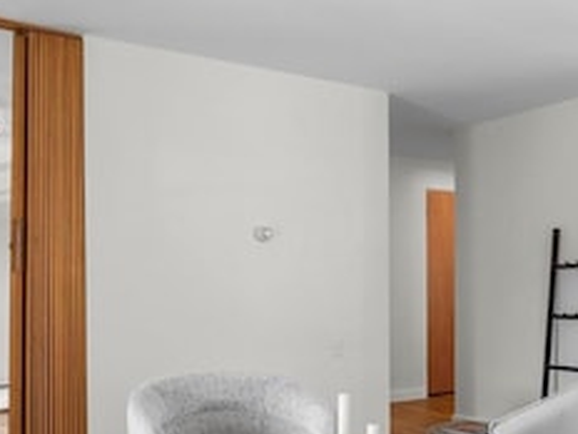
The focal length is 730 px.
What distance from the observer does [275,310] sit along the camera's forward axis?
4286mm

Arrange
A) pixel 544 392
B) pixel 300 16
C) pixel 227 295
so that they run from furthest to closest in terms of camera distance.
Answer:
pixel 544 392, pixel 227 295, pixel 300 16

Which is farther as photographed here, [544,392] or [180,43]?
[544,392]

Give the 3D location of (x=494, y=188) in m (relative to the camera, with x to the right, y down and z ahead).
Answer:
(1.61, -0.21, 5.52)

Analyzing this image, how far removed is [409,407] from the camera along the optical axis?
6.43 m

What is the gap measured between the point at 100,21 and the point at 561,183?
3.17 meters

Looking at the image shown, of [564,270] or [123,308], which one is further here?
[564,270]

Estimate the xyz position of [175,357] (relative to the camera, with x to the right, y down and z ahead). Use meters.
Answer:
(-0.59, 0.77, 3.97)

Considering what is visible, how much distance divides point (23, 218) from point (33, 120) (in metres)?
0.47

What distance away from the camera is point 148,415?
2.63m

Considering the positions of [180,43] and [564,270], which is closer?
[180,43]

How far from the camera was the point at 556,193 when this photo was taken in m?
4.98

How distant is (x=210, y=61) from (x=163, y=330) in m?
1.50

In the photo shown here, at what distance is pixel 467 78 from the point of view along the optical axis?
4.40 meters

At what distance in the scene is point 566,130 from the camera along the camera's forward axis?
16.2 feet

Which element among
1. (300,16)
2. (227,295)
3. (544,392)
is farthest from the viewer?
(544,392)

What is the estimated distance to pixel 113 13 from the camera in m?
3.48

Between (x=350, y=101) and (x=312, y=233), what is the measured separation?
886 mm

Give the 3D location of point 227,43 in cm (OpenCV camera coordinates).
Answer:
(-29, -88, 387)

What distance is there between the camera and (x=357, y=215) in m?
4.61

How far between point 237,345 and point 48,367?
1.03m

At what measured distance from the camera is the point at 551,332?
16.3 ft

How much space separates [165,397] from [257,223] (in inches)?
63.6
